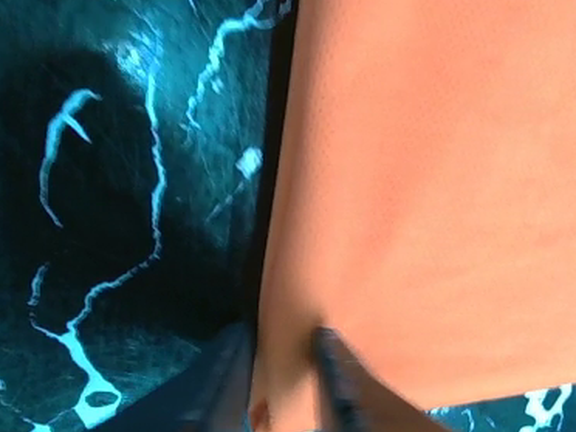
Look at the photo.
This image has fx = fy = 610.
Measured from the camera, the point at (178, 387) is 10.0cm away.
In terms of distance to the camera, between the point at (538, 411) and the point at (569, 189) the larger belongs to the point at (538, 411).
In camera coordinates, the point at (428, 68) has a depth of 14.2cm.
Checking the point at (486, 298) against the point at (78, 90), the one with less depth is the point at (78, 90).
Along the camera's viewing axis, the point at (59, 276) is 12.6cm out.
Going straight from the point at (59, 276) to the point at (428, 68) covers 9.4cm.
